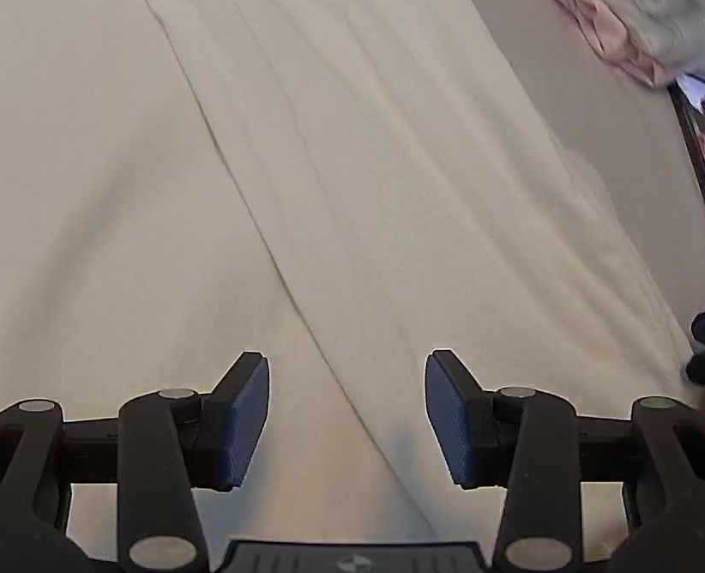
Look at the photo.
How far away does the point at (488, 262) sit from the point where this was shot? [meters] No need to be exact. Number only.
0.25
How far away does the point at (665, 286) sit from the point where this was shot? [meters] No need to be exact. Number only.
0.29
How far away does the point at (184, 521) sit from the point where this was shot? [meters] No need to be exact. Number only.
0.06
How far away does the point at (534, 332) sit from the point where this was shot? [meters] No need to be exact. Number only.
0.25
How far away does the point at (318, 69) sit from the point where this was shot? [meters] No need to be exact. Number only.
0.25
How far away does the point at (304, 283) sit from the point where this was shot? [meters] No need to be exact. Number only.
0.21
